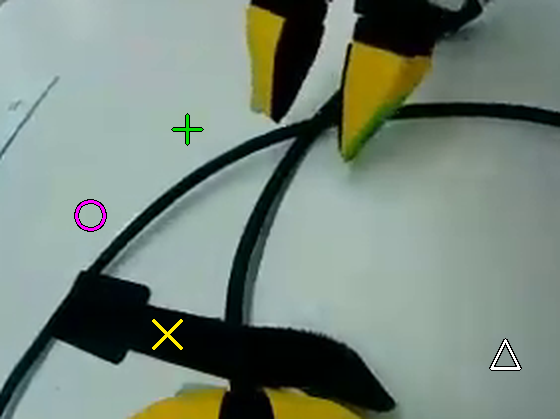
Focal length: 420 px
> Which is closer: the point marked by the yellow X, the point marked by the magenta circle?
point marked by the yellow X
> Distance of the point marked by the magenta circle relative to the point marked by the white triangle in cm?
19.4
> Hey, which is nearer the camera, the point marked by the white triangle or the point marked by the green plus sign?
point marked by the white triangle
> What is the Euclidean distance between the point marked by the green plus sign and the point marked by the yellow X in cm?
11.1
